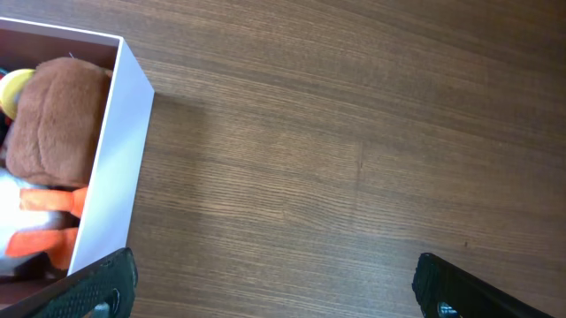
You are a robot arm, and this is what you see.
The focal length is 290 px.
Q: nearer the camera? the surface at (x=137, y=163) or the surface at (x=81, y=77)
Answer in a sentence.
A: The surface at (x=81, y=77) is in front.
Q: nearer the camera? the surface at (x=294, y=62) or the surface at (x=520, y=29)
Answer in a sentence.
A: The surface at (x=294, y=62) is in front.
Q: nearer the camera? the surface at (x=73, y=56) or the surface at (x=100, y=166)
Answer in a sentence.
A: The surface at (x=100, y=166) is in front.
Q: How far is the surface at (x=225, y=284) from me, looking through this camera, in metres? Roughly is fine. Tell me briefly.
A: About 0.27 m.
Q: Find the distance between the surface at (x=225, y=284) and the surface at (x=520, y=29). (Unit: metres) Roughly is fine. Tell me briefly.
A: Estimated: 0.52 m.
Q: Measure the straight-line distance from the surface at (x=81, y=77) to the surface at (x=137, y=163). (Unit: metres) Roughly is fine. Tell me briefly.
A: Approximately 0.09 m.
